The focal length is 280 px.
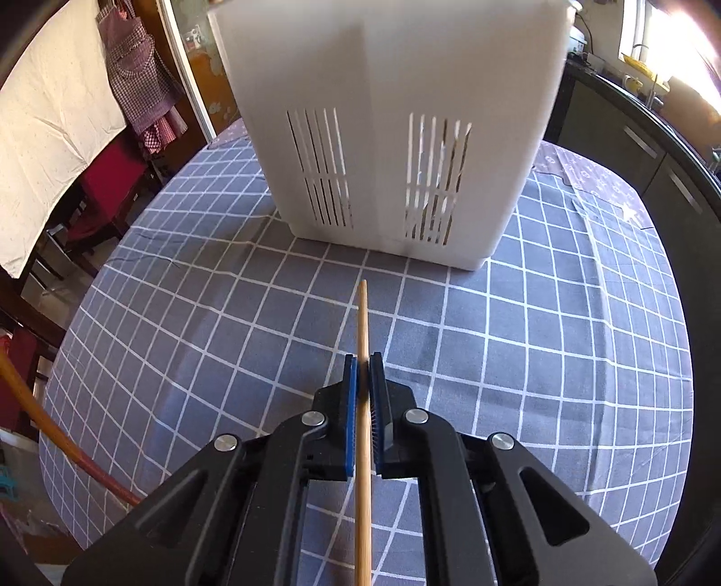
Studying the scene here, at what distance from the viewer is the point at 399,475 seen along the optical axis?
6.8 cm

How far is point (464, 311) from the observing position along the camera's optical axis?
0.150 metres

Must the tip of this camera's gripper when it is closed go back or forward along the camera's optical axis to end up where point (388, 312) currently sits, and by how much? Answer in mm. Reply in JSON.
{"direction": "forward", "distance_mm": 25}

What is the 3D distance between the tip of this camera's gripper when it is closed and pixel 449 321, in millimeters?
58

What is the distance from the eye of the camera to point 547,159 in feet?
0.751

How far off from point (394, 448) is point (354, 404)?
24mm

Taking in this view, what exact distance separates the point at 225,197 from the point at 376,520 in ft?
0.886

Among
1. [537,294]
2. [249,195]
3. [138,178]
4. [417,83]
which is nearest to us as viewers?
[417,83]

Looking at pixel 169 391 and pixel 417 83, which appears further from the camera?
pixel 169 391

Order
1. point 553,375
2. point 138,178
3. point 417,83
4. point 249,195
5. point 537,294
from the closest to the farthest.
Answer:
point 417,83 < point 553,375 < point 537,294 < point 249,195 < point 138,178

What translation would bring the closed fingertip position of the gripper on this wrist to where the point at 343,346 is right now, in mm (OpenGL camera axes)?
(-9, 10, -18)

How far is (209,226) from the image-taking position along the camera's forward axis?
0.681ft

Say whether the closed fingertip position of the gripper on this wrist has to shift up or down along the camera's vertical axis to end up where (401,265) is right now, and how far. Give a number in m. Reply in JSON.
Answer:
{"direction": "up", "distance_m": 0.056}

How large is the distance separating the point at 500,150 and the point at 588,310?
0.132 meters

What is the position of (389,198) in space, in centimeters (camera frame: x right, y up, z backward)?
(1.5, 4.9, -13.1)

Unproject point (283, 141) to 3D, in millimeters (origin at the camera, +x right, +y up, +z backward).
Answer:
(-36, 75, -115)

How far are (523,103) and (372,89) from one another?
55 millimetres

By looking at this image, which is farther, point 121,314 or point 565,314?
point 121,314

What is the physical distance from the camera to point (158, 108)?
2.255ft

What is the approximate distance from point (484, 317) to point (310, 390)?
0.104 m

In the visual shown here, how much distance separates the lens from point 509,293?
0.505 feet

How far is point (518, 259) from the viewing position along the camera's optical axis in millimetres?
165

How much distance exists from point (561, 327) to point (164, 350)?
0.259 metres

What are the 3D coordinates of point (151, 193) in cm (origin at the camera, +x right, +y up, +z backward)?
(-106.1, 53.2, -105.3)

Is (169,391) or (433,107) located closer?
(433,107)

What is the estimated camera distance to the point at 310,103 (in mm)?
93

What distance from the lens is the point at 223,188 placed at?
235 millimetres
